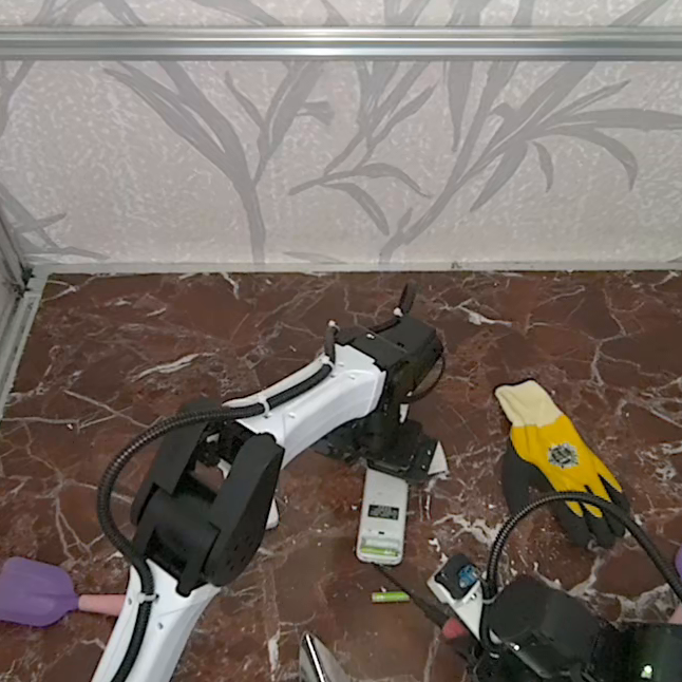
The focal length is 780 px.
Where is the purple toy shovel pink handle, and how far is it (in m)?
(20, 576), 0.916 m
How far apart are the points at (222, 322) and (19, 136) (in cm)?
38.6
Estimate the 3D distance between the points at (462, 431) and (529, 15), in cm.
54.2
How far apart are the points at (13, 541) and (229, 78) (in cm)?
65.4
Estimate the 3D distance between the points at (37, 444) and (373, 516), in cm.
46.6
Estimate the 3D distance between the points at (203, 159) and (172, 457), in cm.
63.0
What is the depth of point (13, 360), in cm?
115.3
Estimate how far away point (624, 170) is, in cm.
115.7
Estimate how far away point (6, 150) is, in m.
1.11
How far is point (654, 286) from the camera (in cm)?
123.6
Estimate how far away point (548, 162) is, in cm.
115.0
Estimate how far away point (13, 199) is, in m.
1.18
